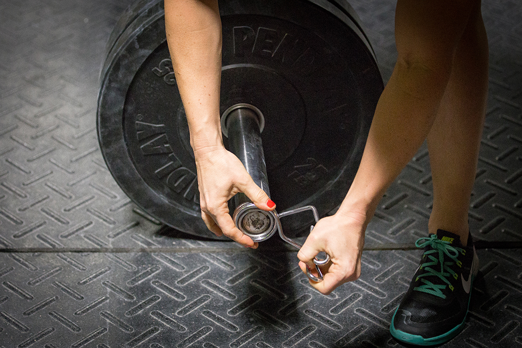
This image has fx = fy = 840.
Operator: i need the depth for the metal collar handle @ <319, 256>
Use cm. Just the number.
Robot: 114.0
